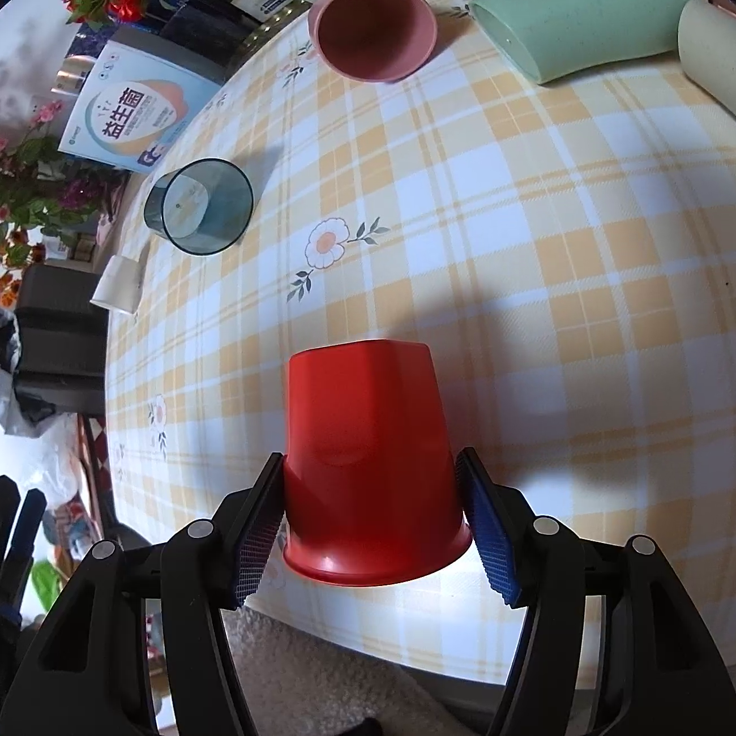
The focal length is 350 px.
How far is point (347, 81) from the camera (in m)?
0.184
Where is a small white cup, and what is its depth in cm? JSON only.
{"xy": [119, 290], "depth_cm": 34.6}
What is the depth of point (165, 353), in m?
0.294
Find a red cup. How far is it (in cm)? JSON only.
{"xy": [370, 489], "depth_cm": 8.7}
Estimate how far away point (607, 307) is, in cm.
10.2
